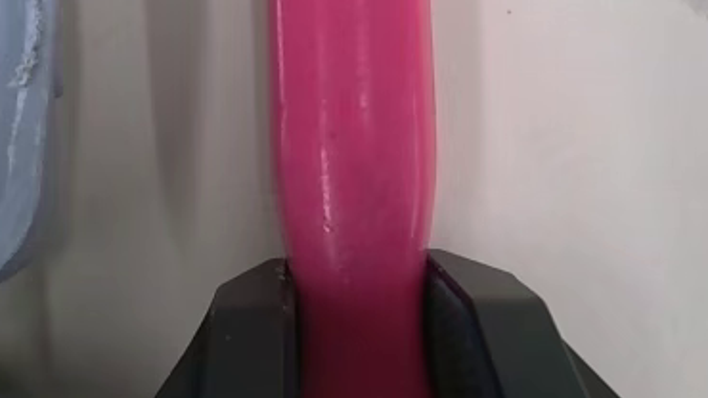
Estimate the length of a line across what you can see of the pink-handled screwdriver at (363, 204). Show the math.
Actual span ≈ 1.8 cm
Endpoints: (282, 208), (431, 202)
Apparent span = √((431 − 282)² + (208 − 202)²) = 149 px
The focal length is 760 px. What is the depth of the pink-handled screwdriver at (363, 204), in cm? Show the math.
Depth = focal length × actual span ÷ apparent span = 760 × 1.8 ÷ 149 = 9.2 cm
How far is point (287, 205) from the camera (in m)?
0.09
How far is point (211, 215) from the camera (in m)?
0.10
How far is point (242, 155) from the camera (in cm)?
10.3
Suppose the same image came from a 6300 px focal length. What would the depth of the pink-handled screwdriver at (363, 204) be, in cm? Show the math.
Depth = focal length × actual span ÷ apparent span = 6300 × 1.8 ÷ 149 = 76.1 cm
